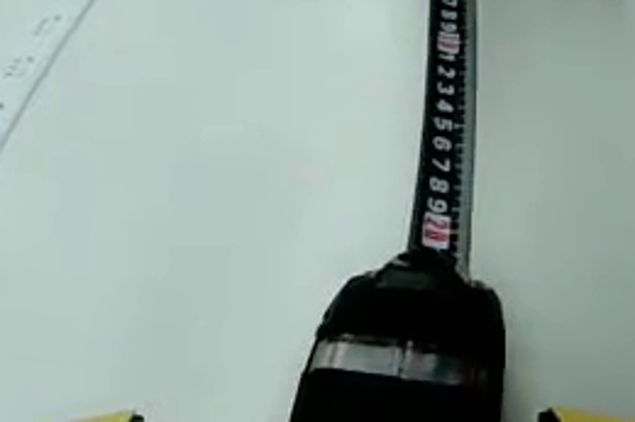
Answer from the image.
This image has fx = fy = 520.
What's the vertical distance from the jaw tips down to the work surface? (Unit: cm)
5.7 cm

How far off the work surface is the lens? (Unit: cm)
18.5 cm

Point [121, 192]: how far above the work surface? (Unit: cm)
0.0 cm

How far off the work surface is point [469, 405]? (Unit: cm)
7.9 cm

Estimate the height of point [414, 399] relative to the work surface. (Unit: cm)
8.1 cm

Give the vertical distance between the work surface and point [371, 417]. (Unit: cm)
8.1 cm

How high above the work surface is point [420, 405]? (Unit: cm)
8.1 cm

